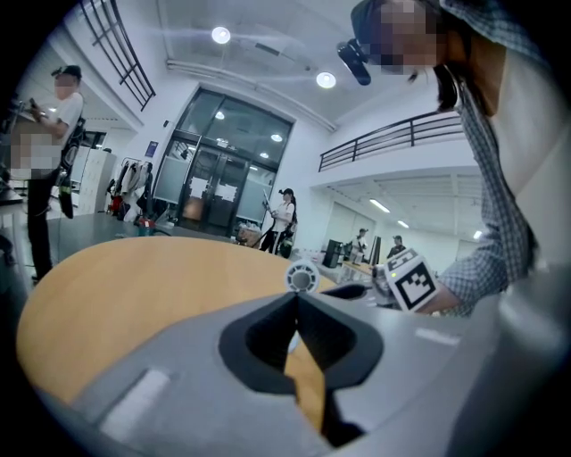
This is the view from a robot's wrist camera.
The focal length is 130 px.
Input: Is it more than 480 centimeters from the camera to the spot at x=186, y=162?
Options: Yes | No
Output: No
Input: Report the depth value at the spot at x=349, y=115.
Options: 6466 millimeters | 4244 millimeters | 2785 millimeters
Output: 2785 millimeters
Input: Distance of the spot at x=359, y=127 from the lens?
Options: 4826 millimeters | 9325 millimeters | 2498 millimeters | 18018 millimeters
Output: 2498 millimeters
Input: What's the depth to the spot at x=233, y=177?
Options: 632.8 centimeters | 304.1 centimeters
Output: 304.1 centimeters
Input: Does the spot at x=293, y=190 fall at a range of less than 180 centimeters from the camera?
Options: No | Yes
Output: No
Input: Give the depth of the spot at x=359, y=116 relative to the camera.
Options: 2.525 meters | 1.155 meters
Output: 2.525 meters
